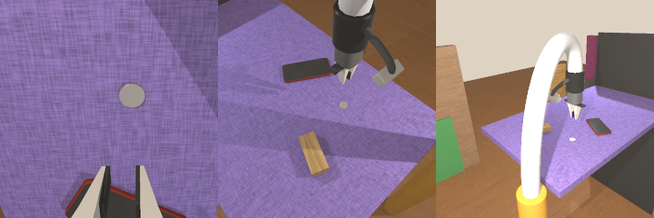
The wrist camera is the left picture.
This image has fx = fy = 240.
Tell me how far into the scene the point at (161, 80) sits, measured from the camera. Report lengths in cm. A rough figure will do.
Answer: 22 centimetres
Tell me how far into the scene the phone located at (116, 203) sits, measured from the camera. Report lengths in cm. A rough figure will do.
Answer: 29 centimetres
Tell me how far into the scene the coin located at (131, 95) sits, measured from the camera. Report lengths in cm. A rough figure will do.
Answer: 23 centimetres
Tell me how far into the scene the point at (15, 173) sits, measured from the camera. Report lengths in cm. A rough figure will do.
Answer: 29 centimetres
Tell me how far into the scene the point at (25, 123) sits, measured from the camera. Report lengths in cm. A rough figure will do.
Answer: 26 centimetres
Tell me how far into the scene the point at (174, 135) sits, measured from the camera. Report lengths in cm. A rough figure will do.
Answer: 25 centimetres
